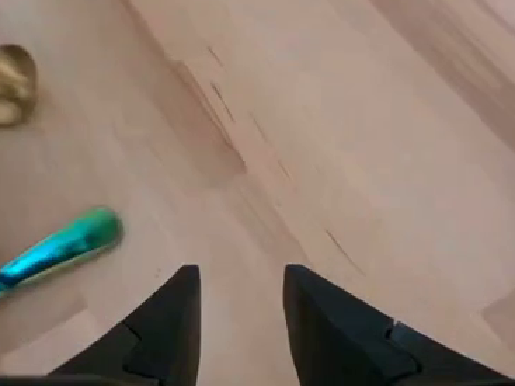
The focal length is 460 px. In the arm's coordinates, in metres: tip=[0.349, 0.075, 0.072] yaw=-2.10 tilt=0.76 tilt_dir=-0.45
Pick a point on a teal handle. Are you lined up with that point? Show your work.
Teal handle: pixel (48, 251)
Going straight down, the gripper lands at: (247, 329)
Offset right in the image ~ -0.083 m
Offset up in the image ~ 0.030 m
Image right, in the arm's axes = (cos(yaw), sin(yaw)) = (cos(-2.10), sin(-2.10)) = (-0.505, -0.863)
Image up, in the arm's axes = (-sin(yaw), cos(yaw)) = (0.863, -0.505)
Move = offset right * image right + offset up * image up = -0.083 * (-0.505, -0.863) + 0.030 * (0.863, -0.505) = (0.068, 0.056) m
Target = tip + move = (0.349, 0.075) + (0.068, 0.056) = (0.417, 0.131) m
Distance to move = sqrt(0.068**2 + 0.056**2) = 0.088 m
Lined up (within 0.02 m)? 0.088 >= 0.02, so no
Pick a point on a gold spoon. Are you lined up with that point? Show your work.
Gold spoon: pixel (7, 77)
Going straight down, the gripper lands at: (247, 329)
Offset right in the image ~ -0.111 m
Offset up in the image ~ 0.117 m
Image right, in the arm's axes = (cos(yaw), sin(yaw)) = (cos(-2.10), sin(-2.10)) = (-0.505, -0.863)
Image up, in the arm's axes = (-sin(yaw), cos(yaw)) = (0.863, -0.505)
Move = offset right * image right + offset up * image up = -0.111 * (-0.505, -0.863) + 0.117 * (0.863, -0.505) = (0.157, 0.037) m
Target = tip + move = (0.349, 0.075) + (0.157, 0.037) = (0.506, 0.112) m
Distance to move = sqrt(0.157**2 + 0.037**2) = 0.161 m
Lined up (within 0.02 m)? 0.161 >= 0.02, so no
